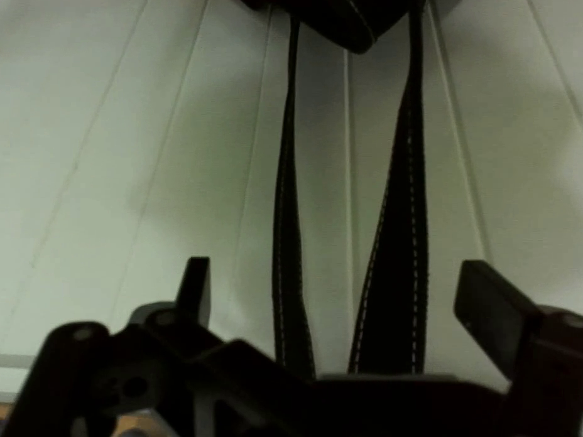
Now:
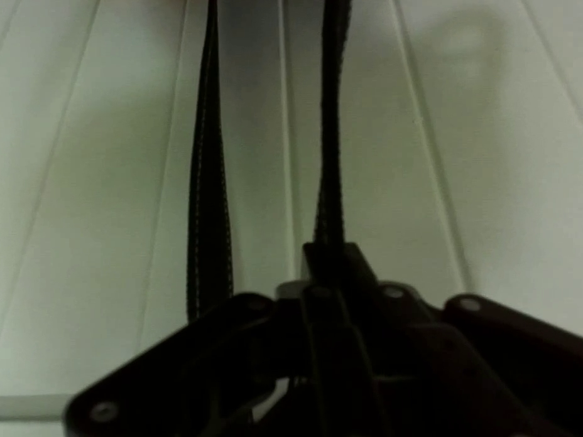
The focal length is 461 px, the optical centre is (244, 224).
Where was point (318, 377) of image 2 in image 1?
on the gripper
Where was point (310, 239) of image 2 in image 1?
[367, 249]
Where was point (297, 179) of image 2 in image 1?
[356, 201]
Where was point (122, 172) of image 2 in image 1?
[211, 189]
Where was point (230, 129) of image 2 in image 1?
[301, 158]
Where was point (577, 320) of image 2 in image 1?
out of view
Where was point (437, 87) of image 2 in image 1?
[478, 131]
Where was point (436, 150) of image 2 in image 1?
[475, 183]
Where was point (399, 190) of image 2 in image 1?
[442, 213]
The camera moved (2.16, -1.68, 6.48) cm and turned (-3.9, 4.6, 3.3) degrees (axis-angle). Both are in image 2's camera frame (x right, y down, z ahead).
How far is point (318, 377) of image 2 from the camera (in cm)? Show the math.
In image 1: it moves with the camera, so can't triangulate
Depth: about 8.7 cm
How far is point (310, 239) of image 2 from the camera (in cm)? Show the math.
In image 1: (367, 249)
Lens distortion: small
Corrected for the turn = (367, 249) rotated by (3.9, -4.6, -3.3) degrees = (328, 211)
Shift in y = 211 - 239 = -28 px
Pixels from centre = 211 - 224 = -13 px
Depth = (focal length * move down - pixels from centre * move ahead) / shift = (461 * (-1.68) - (-13) * 6.48) / (-28) = (-774.48 - (-84.24)) / (-28) = -690.24 / (-28) = 24.7 cm
